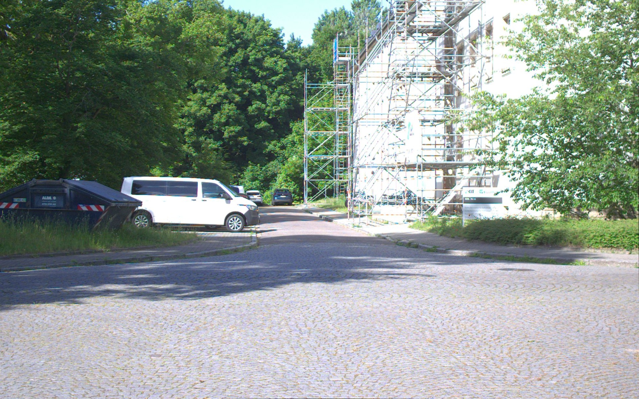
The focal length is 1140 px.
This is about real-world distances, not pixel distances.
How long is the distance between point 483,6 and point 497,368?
3493 cm

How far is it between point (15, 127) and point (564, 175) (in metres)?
33.6

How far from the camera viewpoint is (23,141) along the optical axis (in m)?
58.7

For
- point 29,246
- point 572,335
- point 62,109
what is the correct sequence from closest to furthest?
point 572,335, point 29,246, point 62,109

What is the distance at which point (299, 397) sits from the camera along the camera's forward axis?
839 cm

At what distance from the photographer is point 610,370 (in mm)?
9796

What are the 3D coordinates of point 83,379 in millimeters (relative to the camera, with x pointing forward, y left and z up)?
(9132, 1872, -1469)

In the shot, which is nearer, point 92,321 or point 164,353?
point 164,353

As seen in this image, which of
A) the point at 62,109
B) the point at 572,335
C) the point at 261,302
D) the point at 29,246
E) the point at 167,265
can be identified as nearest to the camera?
the point at 572,335

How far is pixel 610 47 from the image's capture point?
95.6 ft

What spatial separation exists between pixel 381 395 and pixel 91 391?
2189 mm

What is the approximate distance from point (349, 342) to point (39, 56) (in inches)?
1891

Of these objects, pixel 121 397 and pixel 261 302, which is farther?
pixel 261 302

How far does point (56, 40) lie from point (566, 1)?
40976 mm

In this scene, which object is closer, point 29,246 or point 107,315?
point 107,315

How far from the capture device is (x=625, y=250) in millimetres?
26769

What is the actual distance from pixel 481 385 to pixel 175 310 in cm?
608

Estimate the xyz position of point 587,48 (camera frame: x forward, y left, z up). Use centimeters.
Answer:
(2900, -688, 373)

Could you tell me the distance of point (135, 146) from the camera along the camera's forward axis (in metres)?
55.9

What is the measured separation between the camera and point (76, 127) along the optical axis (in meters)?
58.8

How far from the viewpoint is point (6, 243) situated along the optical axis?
25.5 m

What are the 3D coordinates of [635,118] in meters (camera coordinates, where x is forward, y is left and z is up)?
(29.21, -8.14, 1.95)

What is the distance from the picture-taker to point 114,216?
2795cm
